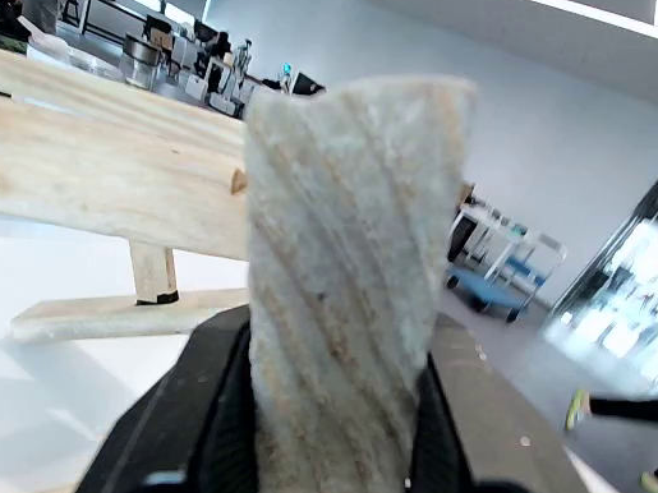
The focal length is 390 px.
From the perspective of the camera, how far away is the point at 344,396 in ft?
0.208

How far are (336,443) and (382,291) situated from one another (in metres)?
0.028

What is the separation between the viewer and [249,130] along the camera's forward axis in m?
0.062

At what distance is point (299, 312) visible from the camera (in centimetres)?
6.2

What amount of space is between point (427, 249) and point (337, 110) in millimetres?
25

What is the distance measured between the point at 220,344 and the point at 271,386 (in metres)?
0.011

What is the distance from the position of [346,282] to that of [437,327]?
0.021 m

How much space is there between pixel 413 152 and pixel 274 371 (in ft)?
0.137

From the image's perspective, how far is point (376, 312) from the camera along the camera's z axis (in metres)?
0.062

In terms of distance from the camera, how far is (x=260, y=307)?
63mm

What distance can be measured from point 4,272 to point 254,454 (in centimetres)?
37.9

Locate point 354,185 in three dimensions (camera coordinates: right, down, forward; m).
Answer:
(0.004, -0.009, 0.062)

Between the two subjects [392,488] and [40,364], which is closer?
[392,488]

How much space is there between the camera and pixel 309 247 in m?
0.062

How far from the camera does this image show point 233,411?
0.057 m

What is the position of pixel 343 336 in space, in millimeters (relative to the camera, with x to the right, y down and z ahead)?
(2, 15, 62)

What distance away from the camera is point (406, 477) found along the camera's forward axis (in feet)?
0.216

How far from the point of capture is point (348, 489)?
67mm

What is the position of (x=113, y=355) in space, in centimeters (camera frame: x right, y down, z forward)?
(-17.4, 8.8, 30.6)

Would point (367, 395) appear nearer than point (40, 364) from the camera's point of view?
Yes
